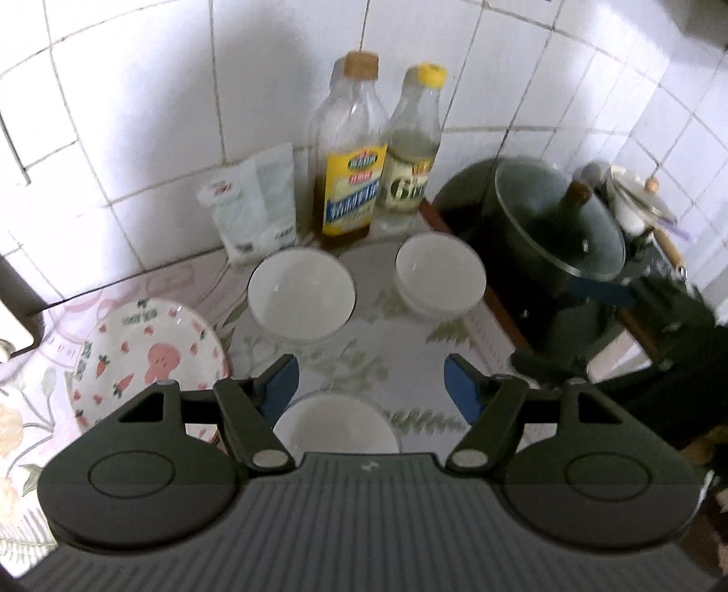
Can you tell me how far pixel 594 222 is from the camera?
0.426 meters

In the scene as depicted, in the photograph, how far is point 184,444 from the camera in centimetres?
5.9

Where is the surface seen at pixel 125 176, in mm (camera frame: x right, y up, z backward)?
(-258, 115, -283)

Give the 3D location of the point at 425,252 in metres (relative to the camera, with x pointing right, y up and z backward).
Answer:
(0.072, 0.040, -0.426)

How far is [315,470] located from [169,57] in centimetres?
32.8

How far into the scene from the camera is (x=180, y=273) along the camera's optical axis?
0.405m

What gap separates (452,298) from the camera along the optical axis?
0.396 meters

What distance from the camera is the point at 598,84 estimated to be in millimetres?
480

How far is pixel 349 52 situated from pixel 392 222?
0.814 feet

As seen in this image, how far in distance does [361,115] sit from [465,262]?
0.720ft

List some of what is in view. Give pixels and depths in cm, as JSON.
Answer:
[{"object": "rimmed bowl", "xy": [300, 296], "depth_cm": 38.6}, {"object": "tabletop", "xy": [364, 359], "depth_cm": 38.3}, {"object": "small bowl", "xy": [439, 278], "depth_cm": 41.7}, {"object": "lidded pot", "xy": [554, 237], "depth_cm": 40.7}]

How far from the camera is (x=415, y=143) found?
15.11 inches

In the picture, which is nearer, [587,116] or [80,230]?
[80,230]

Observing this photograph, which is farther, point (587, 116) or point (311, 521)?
point (587, 116)

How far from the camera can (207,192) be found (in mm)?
328

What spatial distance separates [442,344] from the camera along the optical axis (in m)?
0.408

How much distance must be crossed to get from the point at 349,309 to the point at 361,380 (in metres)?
0.081

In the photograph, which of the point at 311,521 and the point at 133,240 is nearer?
the point at 311,521
